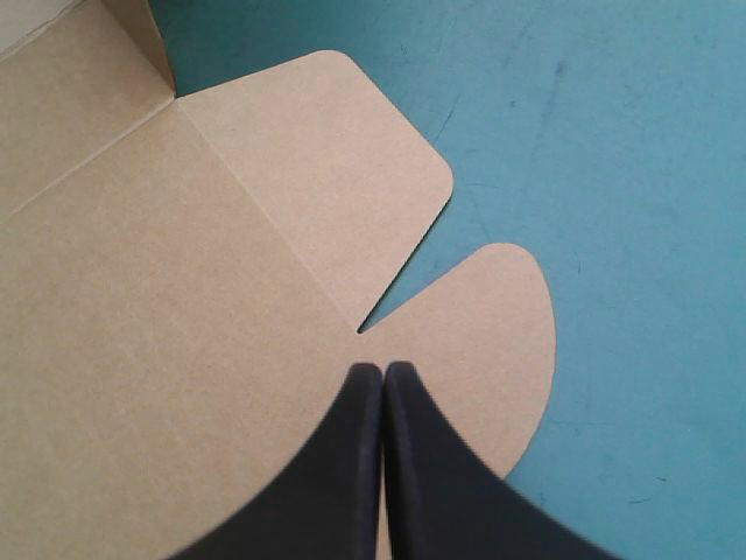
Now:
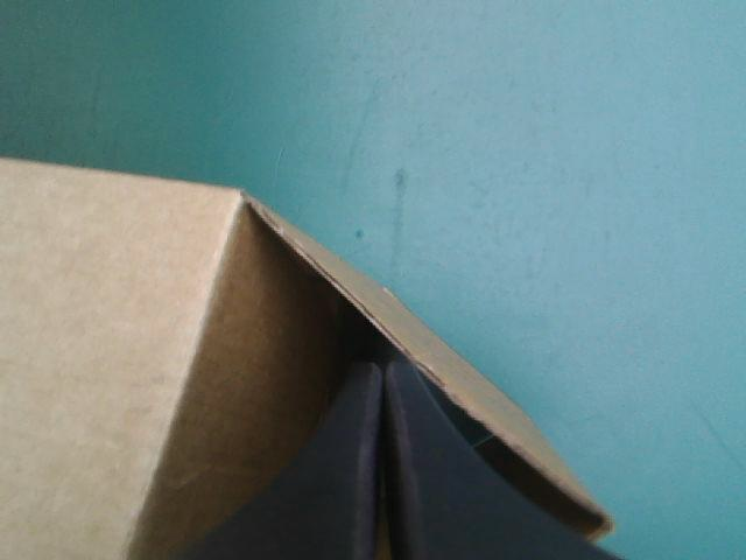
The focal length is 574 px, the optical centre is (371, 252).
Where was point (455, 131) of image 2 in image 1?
[619, 41]
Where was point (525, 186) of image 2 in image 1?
[676, 99]
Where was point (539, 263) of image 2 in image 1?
[677, 165]
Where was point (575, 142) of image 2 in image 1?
[727, 75]
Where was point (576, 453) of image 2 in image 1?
[683, 334]
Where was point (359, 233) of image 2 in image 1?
[512, 104]
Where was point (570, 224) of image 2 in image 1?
[712, 140]
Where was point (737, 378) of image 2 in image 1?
out of view
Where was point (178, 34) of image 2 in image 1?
out of view
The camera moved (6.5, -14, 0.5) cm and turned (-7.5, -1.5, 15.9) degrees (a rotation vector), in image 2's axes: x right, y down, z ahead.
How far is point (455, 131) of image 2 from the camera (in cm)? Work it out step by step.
Match in image 1: (619, 41)
Lens distortion: small
With the camera's turn undone = (619, 41) rotated by (7.5, 1.5, -15.9) degrees = (571, -120)
Shift in y = -120 − 131 = -251 px
Pixels from centre = -120 − 252 = -372 px
Depth = (focal length × move down − pixels from centre × move ahead) ÷ shift = (574 × (-14) − (-372) × 0.5) ÷ (-251) = (-8036 − (-186)) ÷ (-251) = -7850 ÷ (-251) = 31.3 cm
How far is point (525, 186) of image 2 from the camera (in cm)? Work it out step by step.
Match in image 1: (676, 99)
Lens distortion: small
With the camera's turn undone = (676, 99) rotated by (7.5, 1.5, -15.9) degrees = (645, -74)
Shift in y = -74 − 186 = -260 px
Pixels from centre = -74 − 252 = -326 px
Depth = (focal length × move down − pixels from centre × move ahead) ÷ shift = (574 × (-14) − (-326) × 0.5) ÷ (-260) = (-8036 − (-163)) ÷ (-260) = -7873 ÷ (-260) = 30.3 cm
